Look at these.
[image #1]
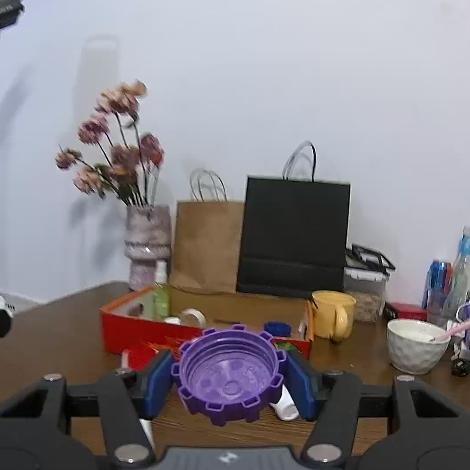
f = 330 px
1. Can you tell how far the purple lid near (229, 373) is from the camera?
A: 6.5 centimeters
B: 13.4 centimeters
B
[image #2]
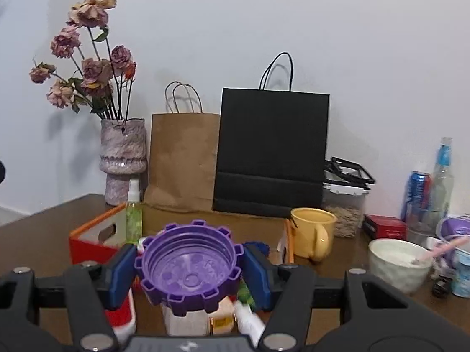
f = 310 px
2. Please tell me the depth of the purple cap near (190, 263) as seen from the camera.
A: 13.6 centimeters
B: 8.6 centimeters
A
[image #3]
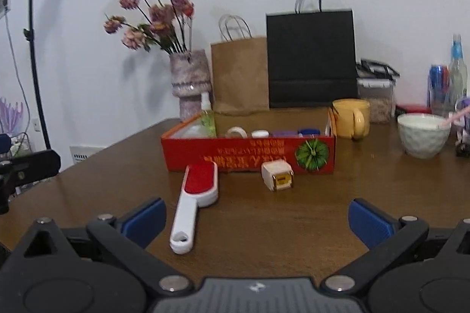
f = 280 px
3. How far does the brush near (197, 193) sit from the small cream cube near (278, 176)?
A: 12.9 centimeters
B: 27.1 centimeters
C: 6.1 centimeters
A
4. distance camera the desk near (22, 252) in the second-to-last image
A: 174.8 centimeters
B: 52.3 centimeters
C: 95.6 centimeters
B
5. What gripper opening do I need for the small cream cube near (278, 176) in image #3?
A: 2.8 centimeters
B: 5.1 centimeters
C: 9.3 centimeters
B
